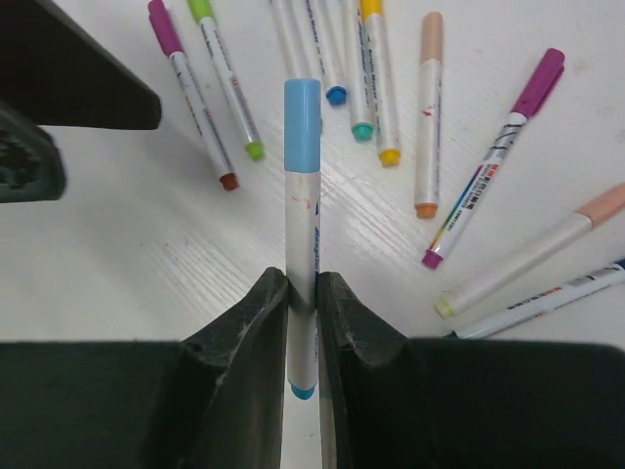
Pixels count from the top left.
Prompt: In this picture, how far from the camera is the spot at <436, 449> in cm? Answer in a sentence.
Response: In camera coordinates, the spot at <436, 449> has a depth of 2.9cm.

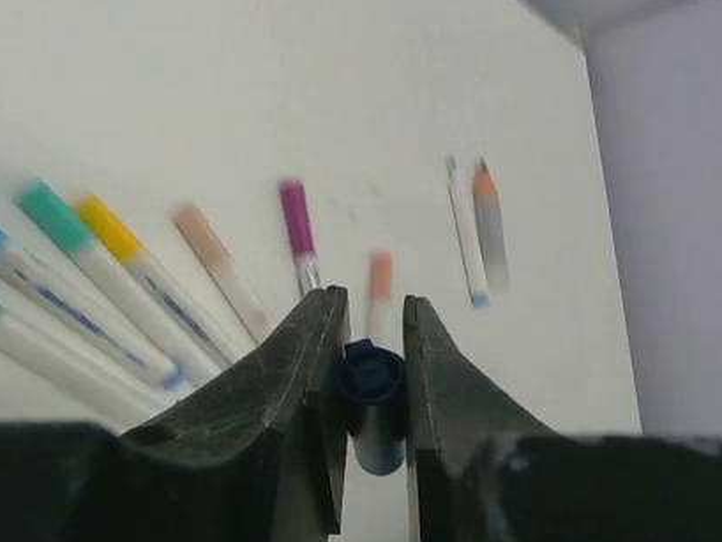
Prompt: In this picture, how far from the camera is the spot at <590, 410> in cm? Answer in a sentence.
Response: In camera coordinates, the spot at <590, 410> has a depth of 66.0cm.

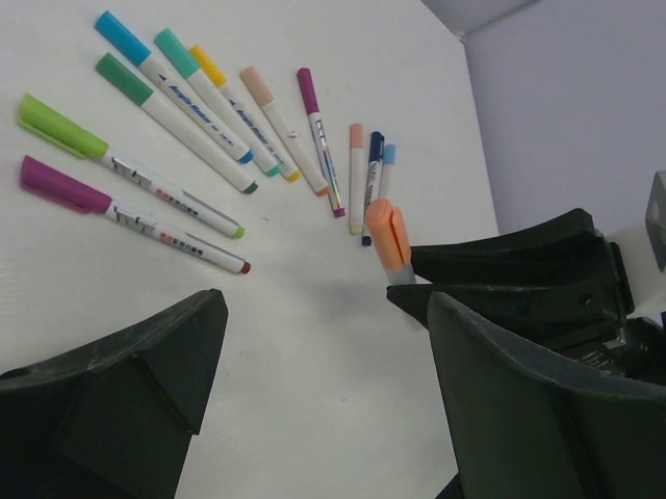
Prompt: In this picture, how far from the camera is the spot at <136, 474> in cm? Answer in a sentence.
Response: In camera coordinates, the spot at <136, 474> has a depth of 8.7cm.

